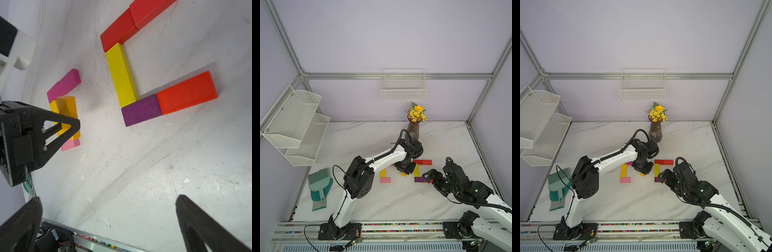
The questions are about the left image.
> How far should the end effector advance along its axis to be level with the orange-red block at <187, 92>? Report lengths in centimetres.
around 10.4 cm
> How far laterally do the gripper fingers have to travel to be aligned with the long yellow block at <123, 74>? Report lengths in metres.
right by 0.022 m
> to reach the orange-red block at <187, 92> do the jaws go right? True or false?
true
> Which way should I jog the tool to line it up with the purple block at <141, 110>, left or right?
right
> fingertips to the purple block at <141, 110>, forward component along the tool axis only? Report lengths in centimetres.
around 12.9 cm
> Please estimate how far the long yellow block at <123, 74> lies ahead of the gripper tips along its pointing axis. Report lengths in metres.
around 0.164 m
